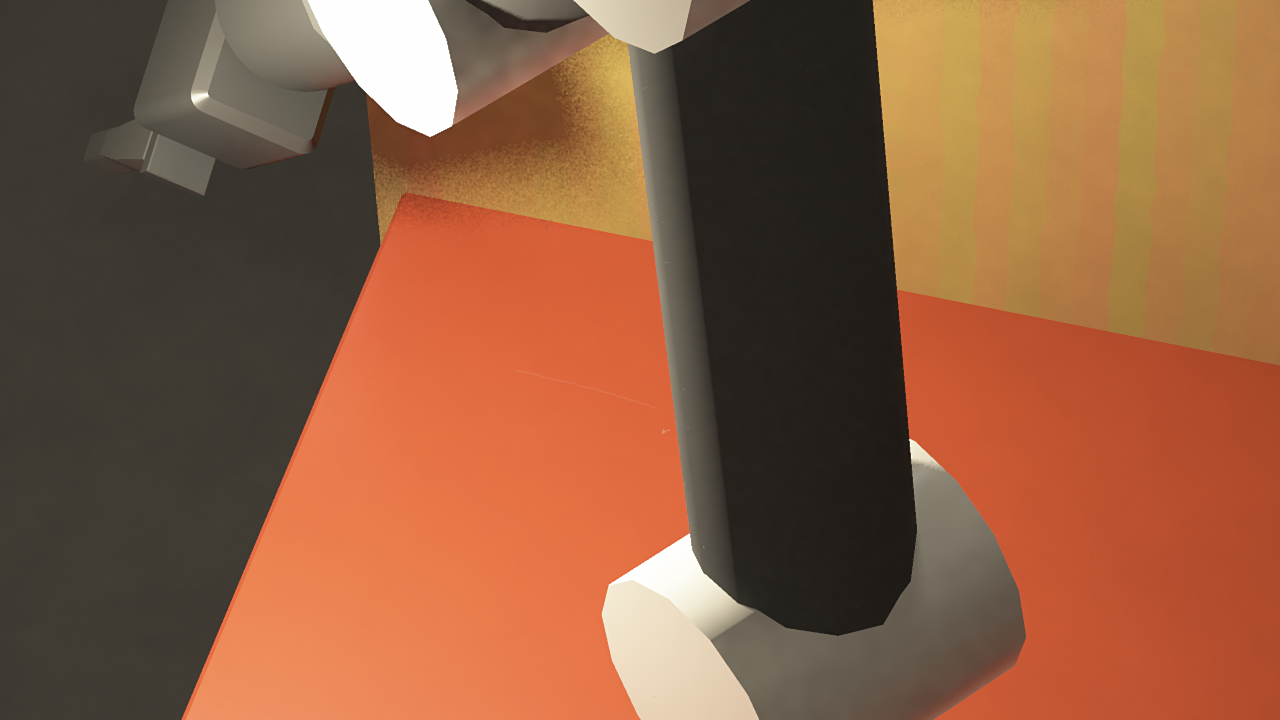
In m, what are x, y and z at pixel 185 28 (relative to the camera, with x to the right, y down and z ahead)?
(-0.146, -0.106, 1.779)

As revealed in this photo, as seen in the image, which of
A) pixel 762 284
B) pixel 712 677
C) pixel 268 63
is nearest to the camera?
pixel 762 284

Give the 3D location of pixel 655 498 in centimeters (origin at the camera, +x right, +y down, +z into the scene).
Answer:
(0.5, 4.8, 191.7)

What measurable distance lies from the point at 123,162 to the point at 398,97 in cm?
20.6

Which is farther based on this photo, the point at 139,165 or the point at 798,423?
the point at 139,165

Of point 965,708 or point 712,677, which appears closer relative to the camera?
point 712,677

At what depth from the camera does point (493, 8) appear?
159.6cm

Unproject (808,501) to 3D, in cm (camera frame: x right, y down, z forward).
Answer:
(4.8, 4.0, 157.1)

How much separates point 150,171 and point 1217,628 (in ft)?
1.28

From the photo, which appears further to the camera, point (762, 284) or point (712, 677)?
point (712, 677)

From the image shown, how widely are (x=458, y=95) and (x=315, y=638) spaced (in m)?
0.32

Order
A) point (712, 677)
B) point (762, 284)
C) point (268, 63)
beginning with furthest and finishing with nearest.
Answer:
1. point (268, 63)
2. point (712, 677)
3. point (762, 284)

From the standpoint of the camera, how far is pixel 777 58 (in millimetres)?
1451

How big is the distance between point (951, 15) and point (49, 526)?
40.65 inches

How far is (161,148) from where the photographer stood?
180.1 cm

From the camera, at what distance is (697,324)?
1.53 metres

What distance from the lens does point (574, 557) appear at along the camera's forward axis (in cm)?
190.1

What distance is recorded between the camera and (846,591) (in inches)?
63.01

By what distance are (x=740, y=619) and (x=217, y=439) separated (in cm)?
124.3

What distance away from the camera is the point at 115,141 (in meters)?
1.84

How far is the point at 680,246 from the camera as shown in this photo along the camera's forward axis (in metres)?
1.51

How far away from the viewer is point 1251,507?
75.07 inches

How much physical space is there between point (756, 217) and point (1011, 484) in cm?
44.3
